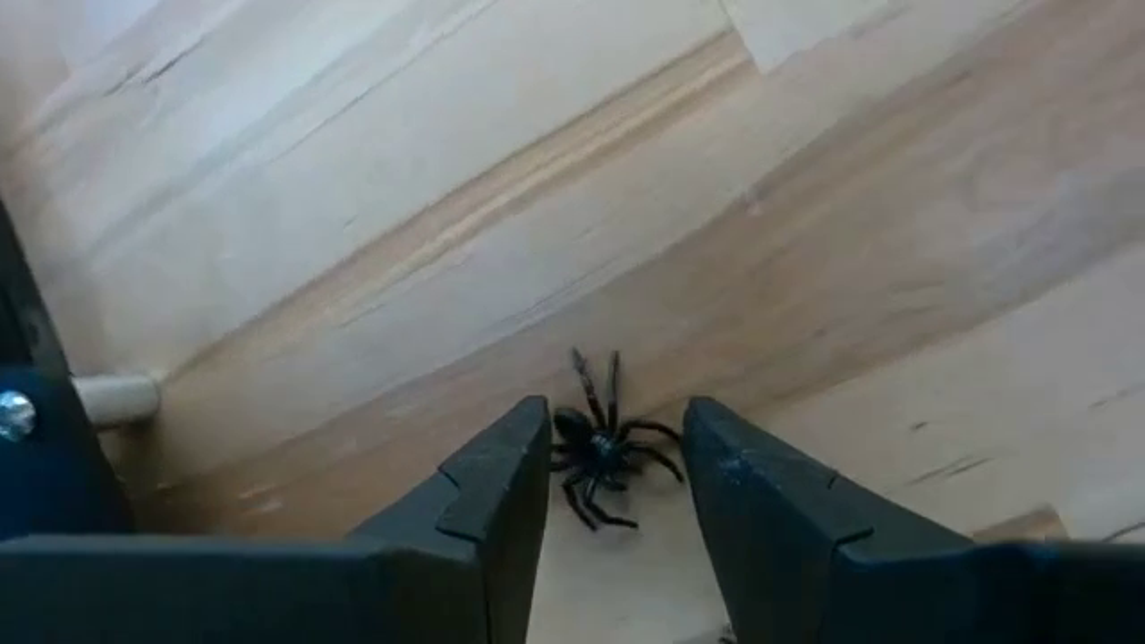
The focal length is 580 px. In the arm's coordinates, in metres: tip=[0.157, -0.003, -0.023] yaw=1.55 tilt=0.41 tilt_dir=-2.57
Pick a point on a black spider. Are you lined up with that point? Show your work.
Black spider: pixel (605, 455)
Spot straight below the gripper: (629, 427)
Gap right in the picture ≈ -0.004 m
Gap up in the picture ≈ -0.004 m
Picture right, in the arm's axes = (cos(yaw), sin(yaw)) = (cos(1.55), sin(1.55)) = (0.021, 1.000)
Picture up, in the arm's axes = (-sin(yaw), cos(yaw)) = (-1.000, 0.021)
Move = gap right × picture right + gap up × picture up = -0.004 × (0.021, 1.000) + (-0.004) × (-1.000, 0.021) = (0.004, -0.004) m
Goal = tip + move = (0.157, -0.003) + (0.004, -0.004) = (0.161, -0.007) m
Distance to move = √(0.004² + (-0.004)²) = 0.006 m
Lined up (within 0.02 m)? 0.006 < 0.02, so yes
